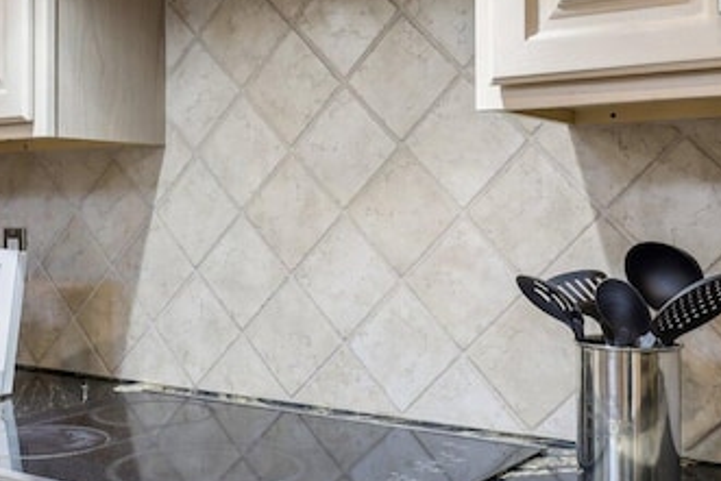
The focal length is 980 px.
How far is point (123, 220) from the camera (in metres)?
1.98

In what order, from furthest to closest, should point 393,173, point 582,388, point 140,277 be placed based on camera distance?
point 140,277
point 393,173
point 582,388

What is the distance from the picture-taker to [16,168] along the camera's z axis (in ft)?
7.00

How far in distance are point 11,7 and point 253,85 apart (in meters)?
0.45

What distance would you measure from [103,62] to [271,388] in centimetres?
68

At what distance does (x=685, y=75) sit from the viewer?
3.66ft

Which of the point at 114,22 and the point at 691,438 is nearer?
the point at 691,438

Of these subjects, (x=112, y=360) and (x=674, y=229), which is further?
(x=112, y=360)

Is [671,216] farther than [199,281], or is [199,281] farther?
[199,281]

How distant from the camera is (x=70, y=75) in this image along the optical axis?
1697mm

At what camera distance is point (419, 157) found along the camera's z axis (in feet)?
5.35

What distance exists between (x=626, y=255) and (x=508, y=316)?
0.22 meters

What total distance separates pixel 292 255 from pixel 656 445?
746 mm

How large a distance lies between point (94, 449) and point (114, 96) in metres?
0.68

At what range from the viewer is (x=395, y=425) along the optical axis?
1640mm

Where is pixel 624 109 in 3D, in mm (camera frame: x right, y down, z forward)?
(353, -177, 1360)

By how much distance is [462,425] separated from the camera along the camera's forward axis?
1604 mm

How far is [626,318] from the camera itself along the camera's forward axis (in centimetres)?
123

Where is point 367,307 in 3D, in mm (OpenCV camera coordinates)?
(9, 115, 1690)

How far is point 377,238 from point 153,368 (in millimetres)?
582

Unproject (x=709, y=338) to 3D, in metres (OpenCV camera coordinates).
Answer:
(0.48, 0.13, 1.43)

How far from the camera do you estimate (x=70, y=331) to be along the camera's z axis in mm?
2061

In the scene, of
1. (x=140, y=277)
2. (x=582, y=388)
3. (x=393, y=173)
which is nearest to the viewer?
(x=582, y=388)
